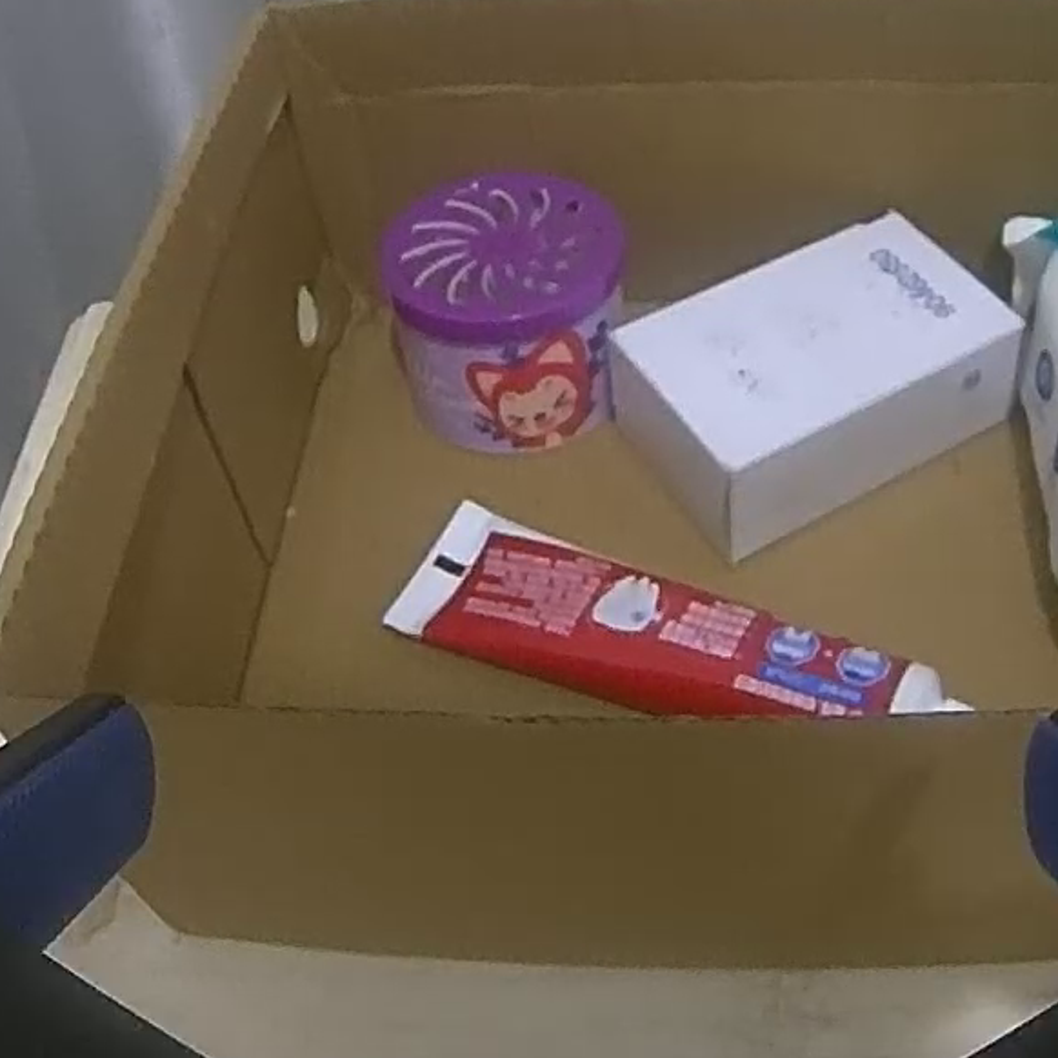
> Edge to edge, how wide is the white carton?
approximately 6.9 centimeters
> Edge to edge, how wide is the purple-lidded jar?
approximately 6.0 centimeters
> Estimate the camera's range to the purple-lidded jar.
approximately 36.8 centimeters
> What is the distance between the camera and the white carton?
approximately 34.8 centimeters
> What's the spatial distance between the cardboard box @ x=237, y=499 and the purple-lidded jar @ x=499, y=269?
approximately 9.4 centimeters
> i need the depth for the cardboard box @ x=237, y=499
approximately 34.1 centimeters
